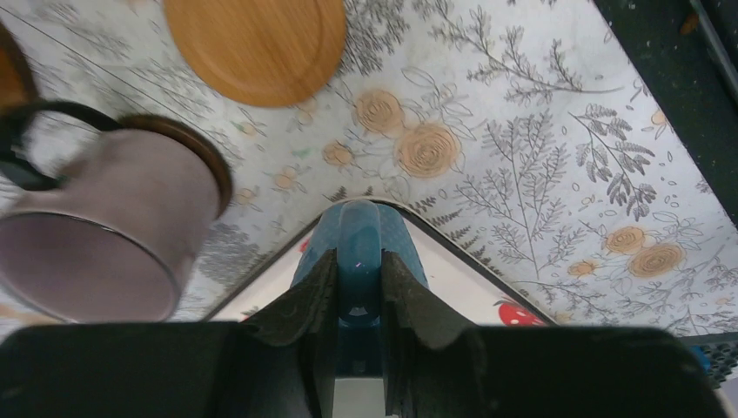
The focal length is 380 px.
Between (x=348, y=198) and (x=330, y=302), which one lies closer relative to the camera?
(x=330, y=302)

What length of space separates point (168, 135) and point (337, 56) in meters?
0.117

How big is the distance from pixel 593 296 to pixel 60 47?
42.2 centimetres

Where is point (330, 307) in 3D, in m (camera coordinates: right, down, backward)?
(-0.009, 0.022, -0.086)

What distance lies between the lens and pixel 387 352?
9.6 centimetres

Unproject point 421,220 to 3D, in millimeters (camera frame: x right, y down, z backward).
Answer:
(35, 5, -255)

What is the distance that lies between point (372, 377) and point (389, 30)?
0.165m

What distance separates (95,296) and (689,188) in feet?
1.241

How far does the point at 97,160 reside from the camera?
0.185 meters

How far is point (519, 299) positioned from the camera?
30.9cm

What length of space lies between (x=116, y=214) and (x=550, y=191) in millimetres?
255

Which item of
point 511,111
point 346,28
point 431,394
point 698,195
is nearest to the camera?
point 431,394

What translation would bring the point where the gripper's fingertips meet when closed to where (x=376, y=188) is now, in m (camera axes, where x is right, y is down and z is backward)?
(0.006, -0.035, -0.109)

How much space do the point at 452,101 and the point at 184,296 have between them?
28.9 centimetres

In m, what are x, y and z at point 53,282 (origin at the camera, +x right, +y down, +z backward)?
(-0.167, 0.037, -0.194)

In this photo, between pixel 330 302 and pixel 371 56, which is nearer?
pixel 330 302

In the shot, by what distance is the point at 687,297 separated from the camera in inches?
12.84

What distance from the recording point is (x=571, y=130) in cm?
22.7

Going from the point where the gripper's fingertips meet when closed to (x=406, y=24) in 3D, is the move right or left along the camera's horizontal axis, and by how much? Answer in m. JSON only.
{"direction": "right", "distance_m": 0.021}

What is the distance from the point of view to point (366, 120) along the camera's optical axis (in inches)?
8.93

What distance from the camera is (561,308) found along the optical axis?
34.1 centimetres

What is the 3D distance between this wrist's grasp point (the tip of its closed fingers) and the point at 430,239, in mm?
143

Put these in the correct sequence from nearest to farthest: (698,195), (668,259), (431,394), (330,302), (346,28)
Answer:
(431,394)
(330,302)
(346,28)
(698,195)
(668,259)

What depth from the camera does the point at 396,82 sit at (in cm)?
21.1

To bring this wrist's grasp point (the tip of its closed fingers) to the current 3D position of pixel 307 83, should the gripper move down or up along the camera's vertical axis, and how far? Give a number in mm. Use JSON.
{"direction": "up", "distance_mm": 90}

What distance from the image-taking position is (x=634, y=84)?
0.682ft
